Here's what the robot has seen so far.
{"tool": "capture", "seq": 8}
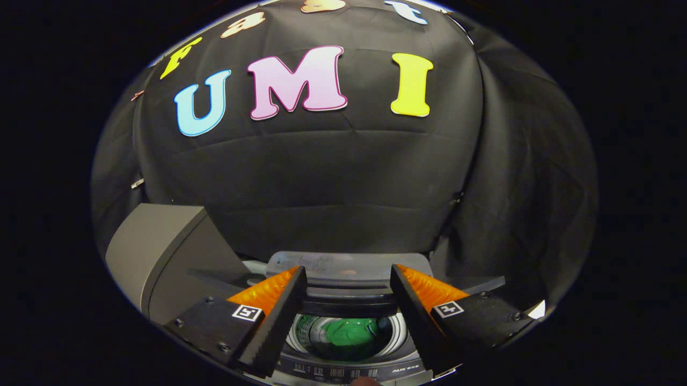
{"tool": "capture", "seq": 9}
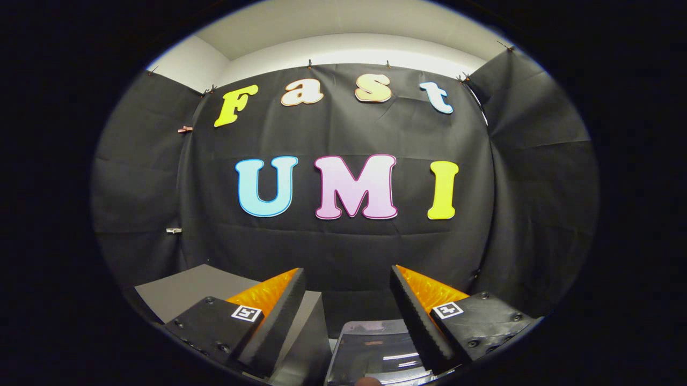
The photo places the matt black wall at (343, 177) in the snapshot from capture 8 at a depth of 0.590 m.
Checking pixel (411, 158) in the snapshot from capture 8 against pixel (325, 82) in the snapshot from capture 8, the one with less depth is pixel (325, 82) in the snapshot from capture 8.
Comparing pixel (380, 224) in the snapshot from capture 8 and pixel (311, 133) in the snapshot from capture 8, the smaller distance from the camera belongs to pixel (311, 133) in the snapshot from capture 8.
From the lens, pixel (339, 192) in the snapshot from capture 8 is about 0.621 m away.
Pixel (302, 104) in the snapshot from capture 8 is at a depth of 0.441 m.
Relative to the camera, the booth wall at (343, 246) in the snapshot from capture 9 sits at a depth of 0.738 m.
